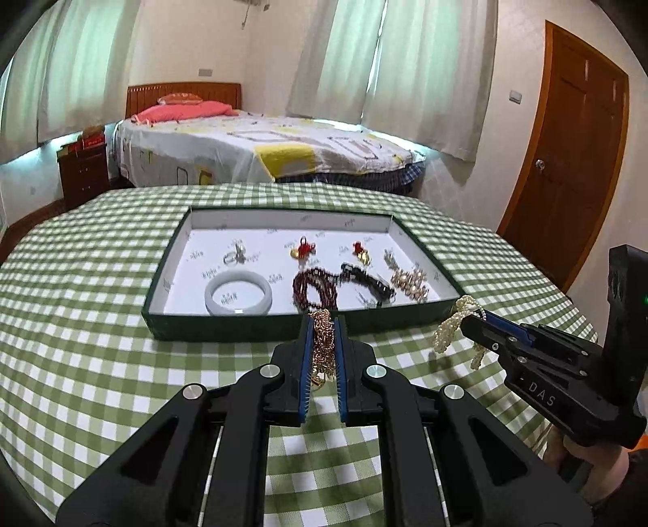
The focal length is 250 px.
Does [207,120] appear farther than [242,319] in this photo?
Yes

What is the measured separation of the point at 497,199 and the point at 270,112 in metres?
2.241

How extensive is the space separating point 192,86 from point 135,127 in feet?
3.498

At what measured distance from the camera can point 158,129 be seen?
0.926m

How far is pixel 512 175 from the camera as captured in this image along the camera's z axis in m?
1.274

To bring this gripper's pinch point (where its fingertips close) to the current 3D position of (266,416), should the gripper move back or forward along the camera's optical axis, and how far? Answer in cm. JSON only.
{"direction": "back", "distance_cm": 6.7}

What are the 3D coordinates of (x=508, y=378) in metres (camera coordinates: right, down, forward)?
(0.105, 0.067, 0.102)

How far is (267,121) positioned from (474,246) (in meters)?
1.400

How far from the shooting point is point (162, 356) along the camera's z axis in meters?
0.167

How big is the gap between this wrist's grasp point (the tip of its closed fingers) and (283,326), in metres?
0.077

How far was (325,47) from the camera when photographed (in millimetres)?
1518

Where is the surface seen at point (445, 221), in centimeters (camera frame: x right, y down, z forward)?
(29.6, -9.7, 55.7)

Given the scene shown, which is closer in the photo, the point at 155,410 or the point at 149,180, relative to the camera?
the point at 155,410

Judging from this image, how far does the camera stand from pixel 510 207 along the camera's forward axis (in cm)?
136.2

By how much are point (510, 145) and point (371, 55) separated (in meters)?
1.211

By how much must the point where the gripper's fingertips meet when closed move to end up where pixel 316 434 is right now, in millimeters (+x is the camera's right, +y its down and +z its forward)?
(-5, 86, 14)

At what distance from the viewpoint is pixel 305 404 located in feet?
0.228

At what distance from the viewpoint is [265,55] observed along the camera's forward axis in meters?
1.946

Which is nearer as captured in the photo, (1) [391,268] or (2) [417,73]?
(1) [391,268]

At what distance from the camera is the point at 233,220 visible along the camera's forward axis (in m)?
0.346

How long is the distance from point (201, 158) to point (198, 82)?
215.3cm

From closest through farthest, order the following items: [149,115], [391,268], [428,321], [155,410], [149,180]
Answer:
[155,410] → [428,321] → [391,268] → [149,180] → [149,115]

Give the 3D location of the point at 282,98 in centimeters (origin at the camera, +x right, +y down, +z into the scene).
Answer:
(-41.3, -161.5, 207.6)

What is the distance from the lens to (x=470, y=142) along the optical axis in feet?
4.309

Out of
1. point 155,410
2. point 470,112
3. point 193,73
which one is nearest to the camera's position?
point 155,410

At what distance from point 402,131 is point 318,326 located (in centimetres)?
178.6

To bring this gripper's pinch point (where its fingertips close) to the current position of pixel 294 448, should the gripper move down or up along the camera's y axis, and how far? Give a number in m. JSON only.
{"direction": "down", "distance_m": 0.091}
